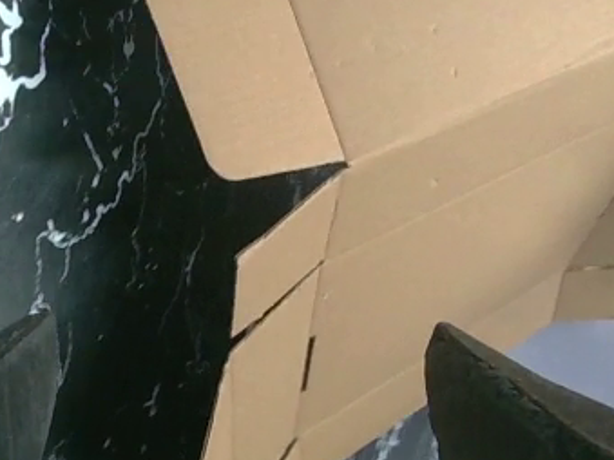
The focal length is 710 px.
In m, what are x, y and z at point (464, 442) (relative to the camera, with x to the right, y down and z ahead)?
(0.026, 0.036, 0.122)

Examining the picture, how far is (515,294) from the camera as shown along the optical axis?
544mm

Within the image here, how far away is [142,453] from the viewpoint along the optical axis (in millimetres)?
334

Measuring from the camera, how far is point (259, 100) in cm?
24.1

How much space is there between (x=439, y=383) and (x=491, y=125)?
19.5cm

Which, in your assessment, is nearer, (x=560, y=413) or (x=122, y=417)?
(x=560, y=413)

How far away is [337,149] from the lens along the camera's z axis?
0.852ft

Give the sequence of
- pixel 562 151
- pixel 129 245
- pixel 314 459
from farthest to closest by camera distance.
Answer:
pixel 314 459 > pixel 562 151 > pixel 129 245

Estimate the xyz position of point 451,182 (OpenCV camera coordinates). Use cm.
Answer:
(6.6, -2.2, 33.4)

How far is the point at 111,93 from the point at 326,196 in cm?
9.4

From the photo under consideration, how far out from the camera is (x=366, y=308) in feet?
1.269

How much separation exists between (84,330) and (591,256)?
0.428 meters

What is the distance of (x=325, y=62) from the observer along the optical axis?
0.835 ft

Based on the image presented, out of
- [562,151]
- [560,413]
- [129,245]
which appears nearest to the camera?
[560,413]

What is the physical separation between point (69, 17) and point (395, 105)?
0.125 meters

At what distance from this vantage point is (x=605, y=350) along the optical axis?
838mm

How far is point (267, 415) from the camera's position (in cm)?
36.9

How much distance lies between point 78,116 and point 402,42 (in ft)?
0.411

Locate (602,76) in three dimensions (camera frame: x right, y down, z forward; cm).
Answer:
(13.5, -7.0, 33.9)

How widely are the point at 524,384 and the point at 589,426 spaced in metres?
0.016

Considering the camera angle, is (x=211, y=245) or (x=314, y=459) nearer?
(x=211, y=245)

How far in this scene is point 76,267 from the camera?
0.910 ft

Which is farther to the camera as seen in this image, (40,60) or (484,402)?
(40,60)
